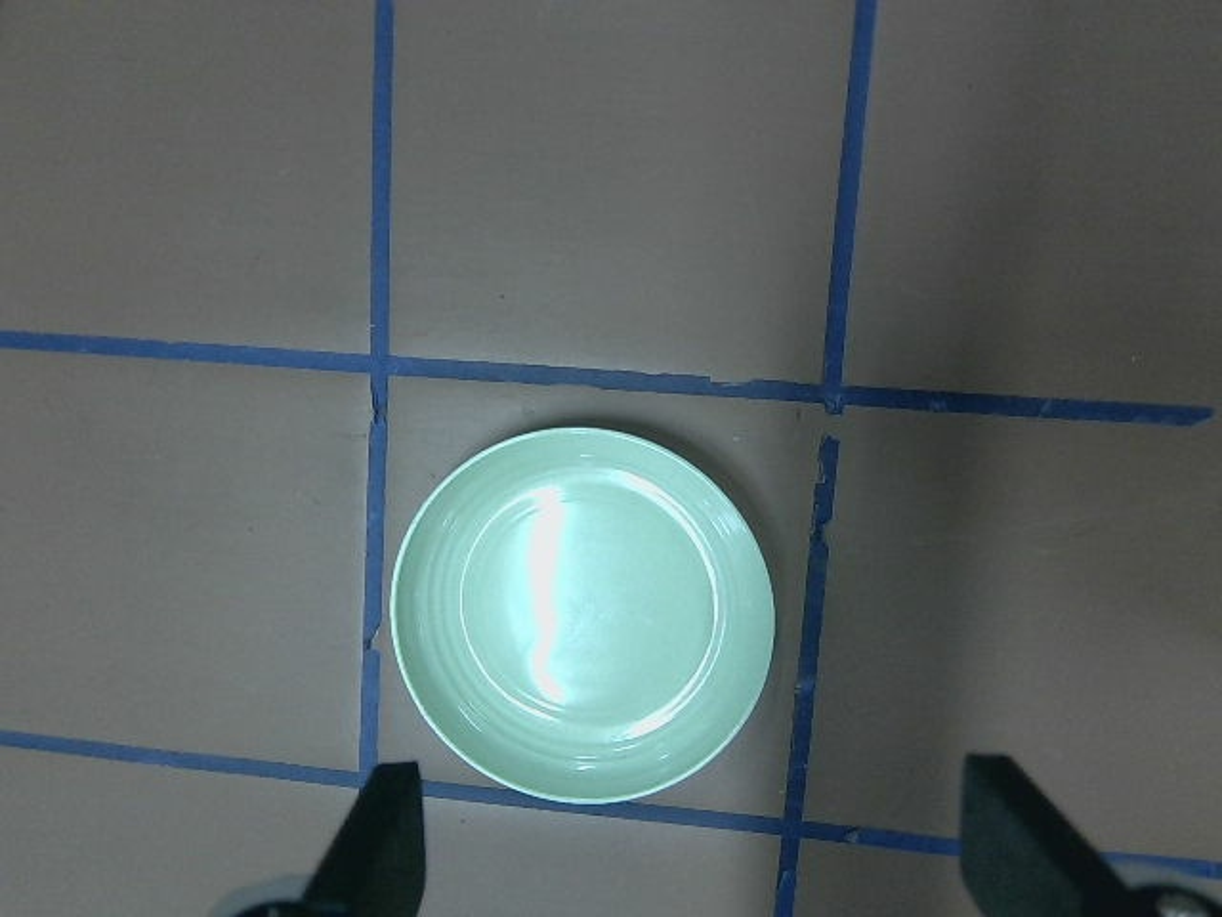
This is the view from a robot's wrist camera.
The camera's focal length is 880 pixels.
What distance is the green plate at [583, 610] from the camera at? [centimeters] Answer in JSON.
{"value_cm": 48.3}
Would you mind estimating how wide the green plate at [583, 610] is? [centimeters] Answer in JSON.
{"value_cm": 20.6}
